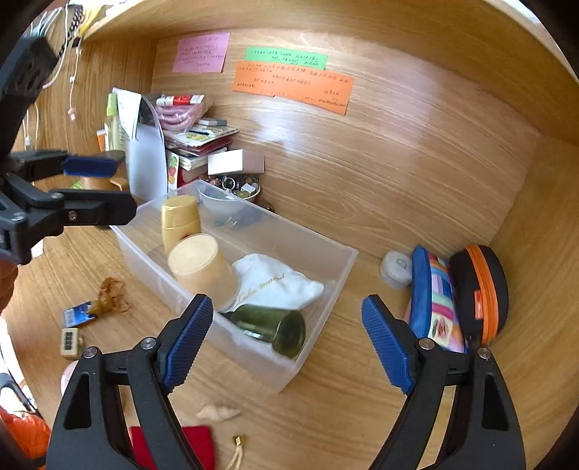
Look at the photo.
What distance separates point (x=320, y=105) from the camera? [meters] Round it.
About 0.29 m.
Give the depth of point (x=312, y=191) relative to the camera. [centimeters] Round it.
About 37 cm.
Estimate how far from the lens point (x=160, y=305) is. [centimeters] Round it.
About 23 cm.
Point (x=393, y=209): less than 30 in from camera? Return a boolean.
True
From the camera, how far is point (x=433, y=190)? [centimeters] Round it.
About 28 cm.
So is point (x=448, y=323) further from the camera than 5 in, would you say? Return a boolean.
True
